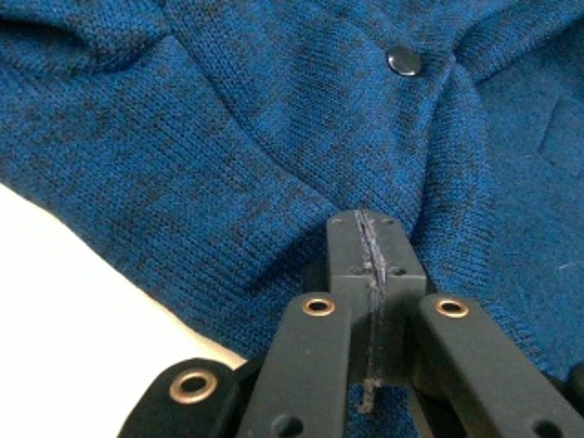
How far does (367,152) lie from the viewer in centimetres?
11.2

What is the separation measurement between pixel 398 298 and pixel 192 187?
0.061 meters

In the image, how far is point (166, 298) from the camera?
0.101 meters

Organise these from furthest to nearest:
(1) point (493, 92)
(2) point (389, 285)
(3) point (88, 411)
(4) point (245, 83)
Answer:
1. (1) point (493, 92)
2. (4) point (245, 83)
3. (3) point (88, 411)
4. (2) point (389, 285)

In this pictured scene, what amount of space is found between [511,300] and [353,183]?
0.219 feet

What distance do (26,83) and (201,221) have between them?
58 mm

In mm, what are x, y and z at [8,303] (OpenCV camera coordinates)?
(-67, 20, 100)

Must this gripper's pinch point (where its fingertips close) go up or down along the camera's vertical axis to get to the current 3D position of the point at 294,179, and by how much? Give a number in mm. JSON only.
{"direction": "up", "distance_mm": 18}

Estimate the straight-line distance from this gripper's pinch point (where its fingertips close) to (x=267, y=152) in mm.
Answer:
37

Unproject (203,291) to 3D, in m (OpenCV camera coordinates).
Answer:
(-0.022, 0.018, 0.100)

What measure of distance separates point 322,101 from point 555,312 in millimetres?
100

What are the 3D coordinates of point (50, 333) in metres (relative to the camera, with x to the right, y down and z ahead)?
(-0.057, 0.027, 0.099)

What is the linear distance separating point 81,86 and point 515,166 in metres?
0.139

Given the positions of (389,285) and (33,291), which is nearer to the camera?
(389,285)

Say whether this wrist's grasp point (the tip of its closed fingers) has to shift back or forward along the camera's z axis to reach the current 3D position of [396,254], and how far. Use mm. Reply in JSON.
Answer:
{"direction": "back", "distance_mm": 33}

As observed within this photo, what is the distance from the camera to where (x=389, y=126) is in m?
0.118

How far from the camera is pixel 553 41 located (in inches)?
6.25

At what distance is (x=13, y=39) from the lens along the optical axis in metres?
0.107

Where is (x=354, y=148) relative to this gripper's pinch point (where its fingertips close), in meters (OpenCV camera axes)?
(-0.001, -0.028, 0.000)

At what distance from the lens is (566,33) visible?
0.521 feet

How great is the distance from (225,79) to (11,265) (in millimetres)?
72

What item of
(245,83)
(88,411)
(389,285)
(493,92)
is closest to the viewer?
(389,285)

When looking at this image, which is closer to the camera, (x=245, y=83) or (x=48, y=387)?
(x=48, y=387)

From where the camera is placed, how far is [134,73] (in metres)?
0.108

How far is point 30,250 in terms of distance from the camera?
0.343ft

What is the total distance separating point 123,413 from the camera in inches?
3.76

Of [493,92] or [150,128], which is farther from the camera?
[493,92]
